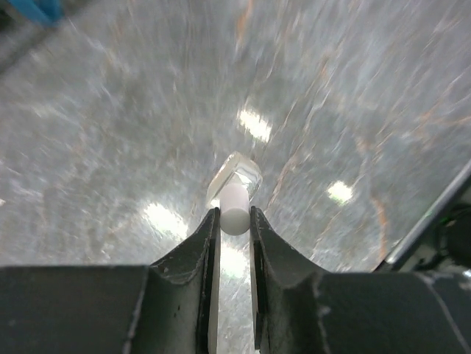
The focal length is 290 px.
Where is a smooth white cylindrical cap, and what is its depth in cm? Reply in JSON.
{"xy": [234, 209], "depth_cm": 14.2}
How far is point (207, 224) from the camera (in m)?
0.118
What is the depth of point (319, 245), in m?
0.308
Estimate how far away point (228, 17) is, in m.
0.254
